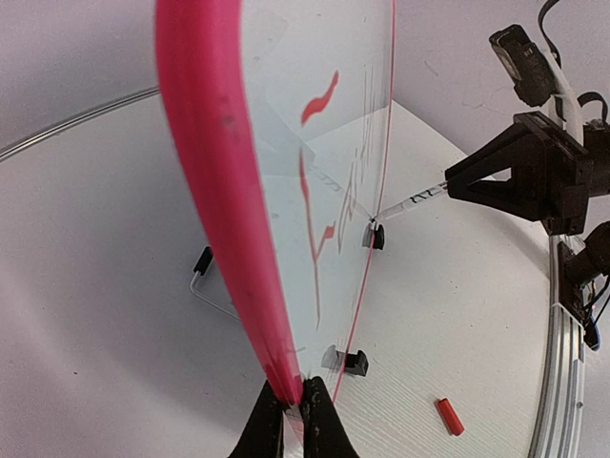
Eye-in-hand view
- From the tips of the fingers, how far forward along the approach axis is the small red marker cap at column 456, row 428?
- The small red marker cap at column 456, row 428: 7.7cm.
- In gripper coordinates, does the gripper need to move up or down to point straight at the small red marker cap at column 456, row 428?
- It's down.
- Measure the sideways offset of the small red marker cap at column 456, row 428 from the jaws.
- Maybe 15.7cm to the right.
